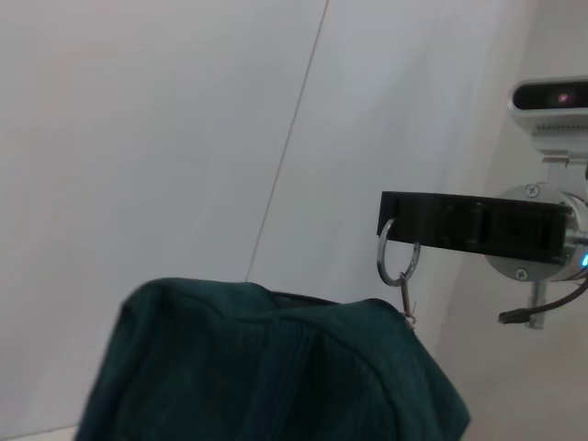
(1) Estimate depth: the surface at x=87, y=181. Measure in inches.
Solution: 17 in
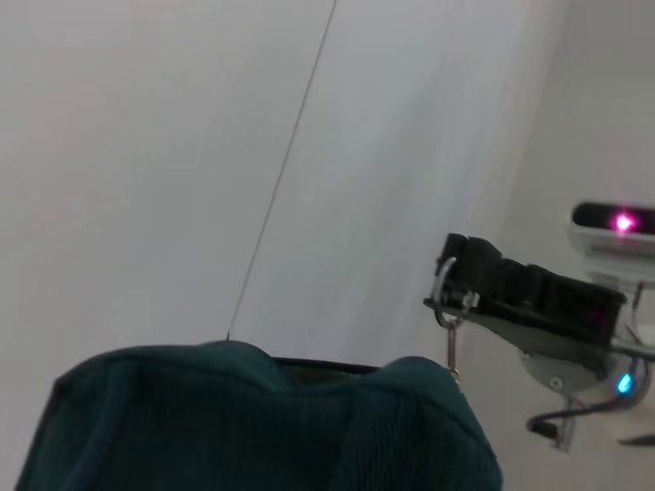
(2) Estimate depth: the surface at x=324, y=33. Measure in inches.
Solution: 26 in
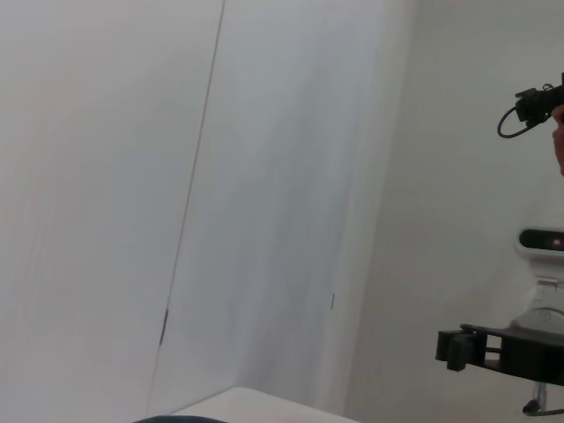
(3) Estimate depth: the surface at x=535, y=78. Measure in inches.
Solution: 59 in
